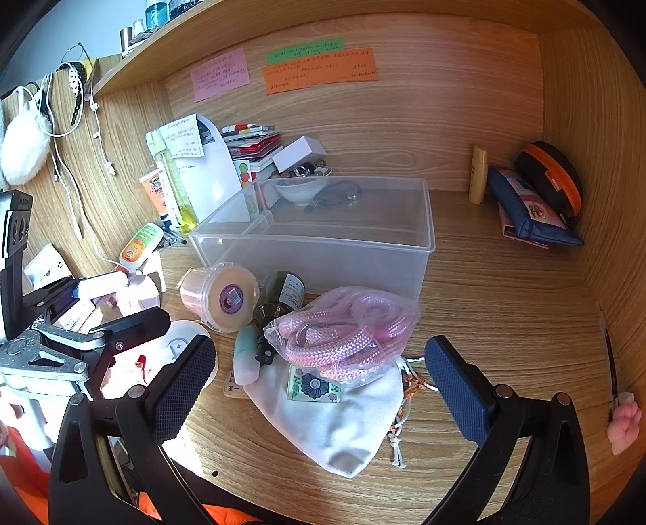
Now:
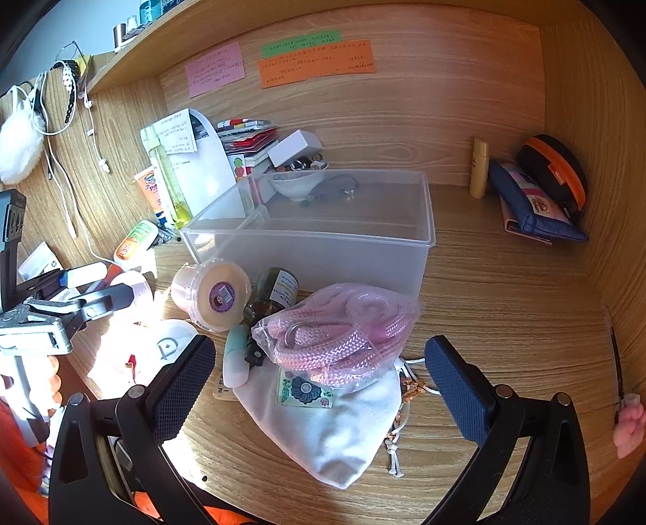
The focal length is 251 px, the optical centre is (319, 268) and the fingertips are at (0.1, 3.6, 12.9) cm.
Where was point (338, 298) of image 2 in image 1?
[343, 301]
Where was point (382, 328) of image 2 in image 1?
[385, 328]
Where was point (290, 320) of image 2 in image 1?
[301, 321]
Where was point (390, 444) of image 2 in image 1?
[393, 438]
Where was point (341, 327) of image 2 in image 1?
[348, 327]
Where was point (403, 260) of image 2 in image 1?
[404, 265]
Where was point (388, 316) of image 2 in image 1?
[390, 317]
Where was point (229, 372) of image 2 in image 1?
[240, 370]
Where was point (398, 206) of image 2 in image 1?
[399, 212]
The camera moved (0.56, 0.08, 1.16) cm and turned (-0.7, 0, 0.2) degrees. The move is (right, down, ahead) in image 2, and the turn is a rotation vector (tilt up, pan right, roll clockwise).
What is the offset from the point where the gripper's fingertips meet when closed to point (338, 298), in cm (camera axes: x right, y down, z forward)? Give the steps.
In image 1: (343, 301)
Lens distortion: small
Without the rotation = (343, 301) rotated by (0.7, 0, -0.2) degrees = (343, 298)
Disparity in x = 343 − 338 = 5 px, too small to triangulate
Depth by eye ≈ 18.1 cm
Right of the camera = (x − centre x) × depth ÷ focal length = (338 − 319) × 18.1 ÷ 251 = 1.4 cm
Down from the camera = (y − centre y) × depth ÷ focal length = (298 − 268) × 18.1 ÷ 251 = 2.2 cm
Offset = (right, down, depth) − fingertips = (1.4, 2.2, 18.1) − (0.1, 3.6, 12.9) = (1.3, -1.4, 5.2) cm
Between the fingers? no
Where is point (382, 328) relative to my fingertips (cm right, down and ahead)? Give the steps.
In image 1: (385, 328)
Lens distortion: small
Without the rotation = (385, 328) rotated by (0.7, 0, -0.2) degrees = (385, 325)
Disparity in x = 385 − 382 = 3 px, too small to triangulate
Depth by eye ≈ 15.7 cm
Right of the camera ≈ 4.1 cm
Down from the camera ≈ 3.9 cm
Offset = (right, down, depth) − fingertips = (4.1, 3.9, 15.7) − (0.1, 3.6, 12.9) = (4.0, 0.3, 2.8) cm
Between the fingers? no
